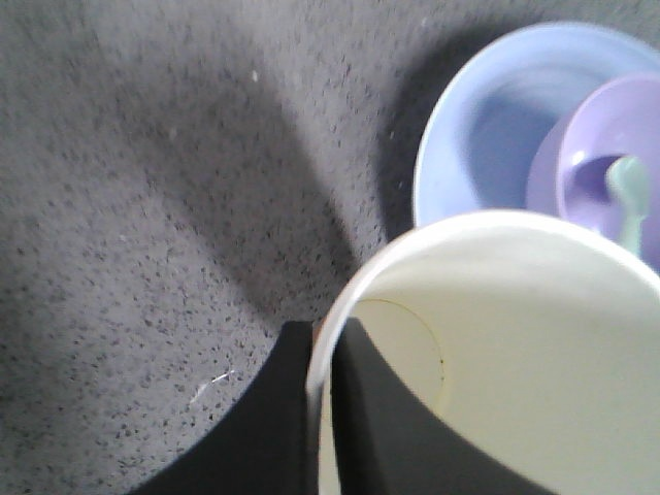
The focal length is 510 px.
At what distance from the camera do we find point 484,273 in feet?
0.450

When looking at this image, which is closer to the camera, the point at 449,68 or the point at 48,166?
the point at 48,166

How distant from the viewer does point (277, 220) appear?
10.40 inches

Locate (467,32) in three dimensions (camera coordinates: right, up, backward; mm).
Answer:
(87, 113, -301)

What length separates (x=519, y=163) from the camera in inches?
11.47

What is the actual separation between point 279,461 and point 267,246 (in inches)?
7.79

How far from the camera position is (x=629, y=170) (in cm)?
30.7

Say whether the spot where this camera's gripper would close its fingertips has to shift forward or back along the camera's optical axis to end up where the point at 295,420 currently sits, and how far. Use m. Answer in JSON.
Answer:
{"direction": "back", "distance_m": 0.044}

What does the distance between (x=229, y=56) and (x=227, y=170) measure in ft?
0.201

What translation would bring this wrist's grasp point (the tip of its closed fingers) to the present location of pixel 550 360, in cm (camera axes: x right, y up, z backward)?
(6.3, -0.7, -1.9)

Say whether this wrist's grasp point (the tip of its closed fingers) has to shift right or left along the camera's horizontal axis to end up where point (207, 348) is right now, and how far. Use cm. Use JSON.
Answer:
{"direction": "left", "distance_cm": 5.4}

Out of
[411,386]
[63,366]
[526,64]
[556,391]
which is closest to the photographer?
[556,391]

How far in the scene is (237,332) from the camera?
9.96 inches

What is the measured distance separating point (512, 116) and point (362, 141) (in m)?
0.089

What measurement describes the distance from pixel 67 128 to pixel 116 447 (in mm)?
150

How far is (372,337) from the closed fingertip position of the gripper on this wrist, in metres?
0.068

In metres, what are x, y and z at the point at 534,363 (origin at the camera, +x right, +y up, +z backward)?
(0.061, -0.039, -0.144)

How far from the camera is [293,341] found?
0.103m

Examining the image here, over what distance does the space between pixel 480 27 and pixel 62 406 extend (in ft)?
0.979

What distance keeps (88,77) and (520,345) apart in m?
0.226

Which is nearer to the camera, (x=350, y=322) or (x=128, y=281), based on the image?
(x=350, y=322)

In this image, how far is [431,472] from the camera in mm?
63

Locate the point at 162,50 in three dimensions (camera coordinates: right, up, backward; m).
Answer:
(-0.079, 0.089, -0.261)

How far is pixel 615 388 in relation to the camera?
0.409 ft

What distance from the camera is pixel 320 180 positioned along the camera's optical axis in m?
0.271

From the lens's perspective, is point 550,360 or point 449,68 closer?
point 550,360

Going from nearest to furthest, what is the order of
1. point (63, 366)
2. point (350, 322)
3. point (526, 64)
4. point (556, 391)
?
point (350, 322) → point (556, 391) → point (63, 366) → point (526, 64)
